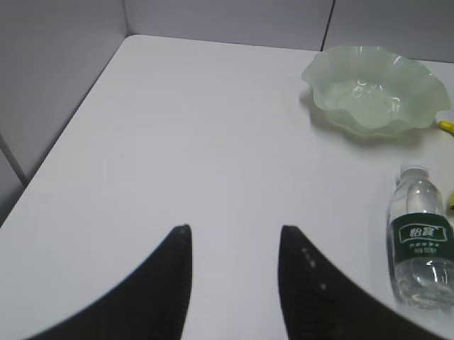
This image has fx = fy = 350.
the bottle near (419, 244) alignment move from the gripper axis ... right 0.19 meters, down 0.13 meters
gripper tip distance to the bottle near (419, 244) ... 0.30 meters
